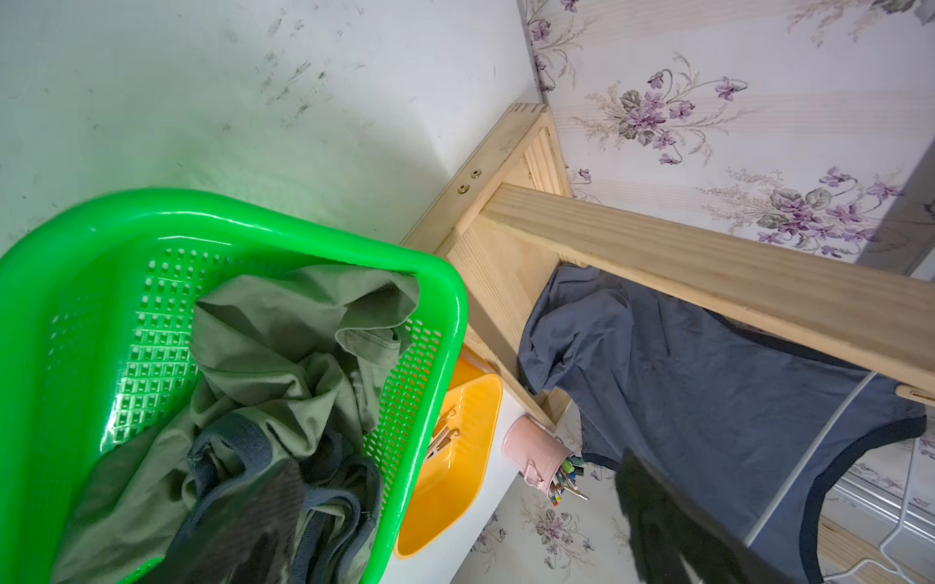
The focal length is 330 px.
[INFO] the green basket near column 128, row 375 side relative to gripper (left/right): left
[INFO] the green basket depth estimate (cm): 22.5
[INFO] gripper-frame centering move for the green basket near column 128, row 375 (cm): 23.0 left and 6.4 down
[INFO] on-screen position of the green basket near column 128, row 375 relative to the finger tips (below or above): above
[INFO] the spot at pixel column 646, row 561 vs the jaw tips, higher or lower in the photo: lower
